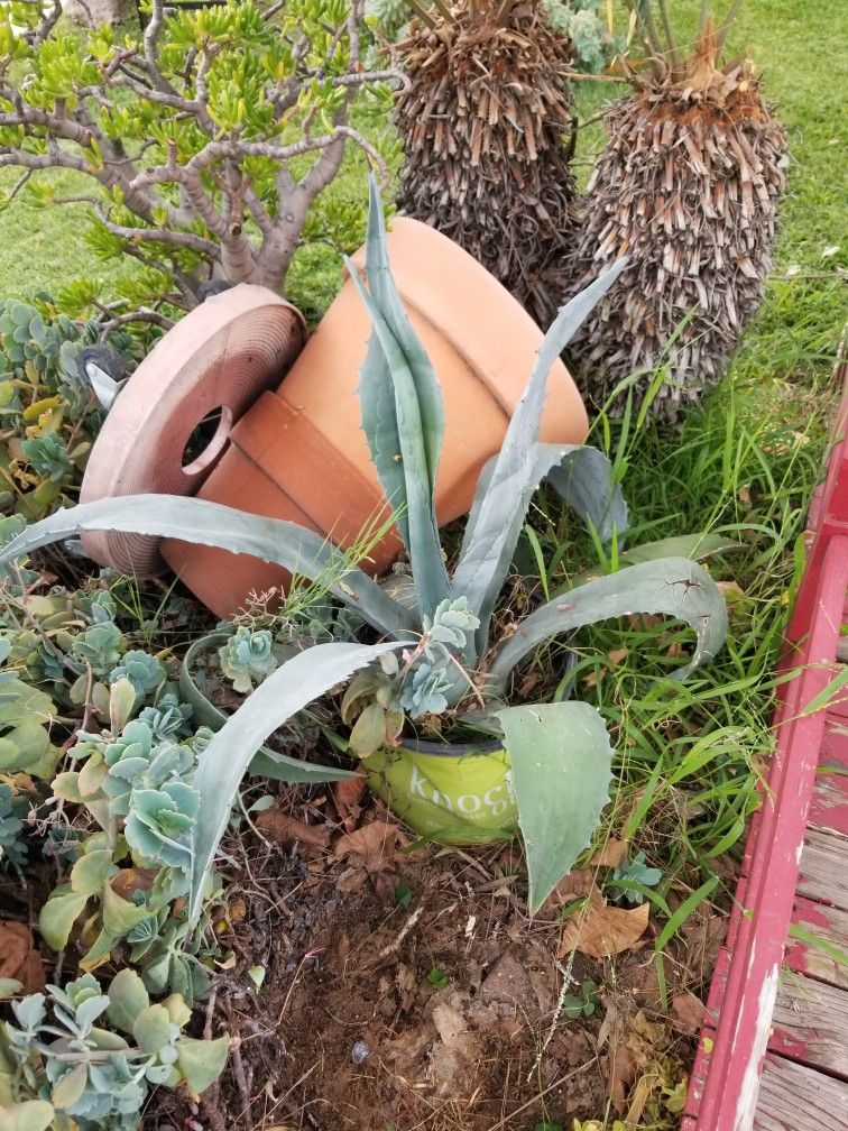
> Is the agave leaf seen at (402, 416) more than 0.03 m in width? Answer in JSON.
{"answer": true}
> Before I do anything, I need to know how wide the terracotta pot seen at (311, 414) is. I need it in metres. Answer in JSON.
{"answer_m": 0.36}
> From the image, estimate how long the terracotta pot seen at (311, 414) really is. I need it in metres. Answer in JSON.
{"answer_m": 0.57}
> How long is the agave leaf seen at (402, 416) from one end to the other in metres? Answer in JSON.
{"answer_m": 0.45}
> Report the depth value at the shaggy palm trunk fiber seen at (679, 229). I need it in metres. Answer in JSON.
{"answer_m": 1.57}
